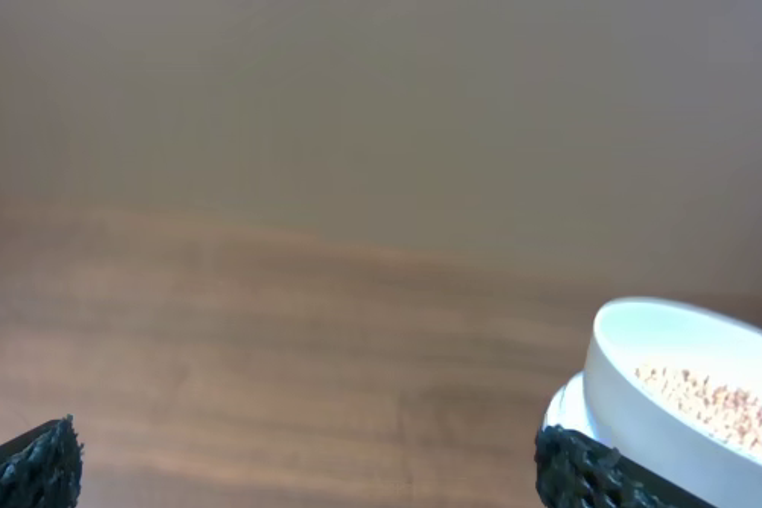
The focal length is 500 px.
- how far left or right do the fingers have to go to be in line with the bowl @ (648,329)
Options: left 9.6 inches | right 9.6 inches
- right 9.6 inches
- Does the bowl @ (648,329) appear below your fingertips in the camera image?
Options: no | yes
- no
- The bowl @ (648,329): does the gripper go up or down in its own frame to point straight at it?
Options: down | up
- down
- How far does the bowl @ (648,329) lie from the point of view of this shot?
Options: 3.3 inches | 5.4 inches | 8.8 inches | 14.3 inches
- 14.3 inches
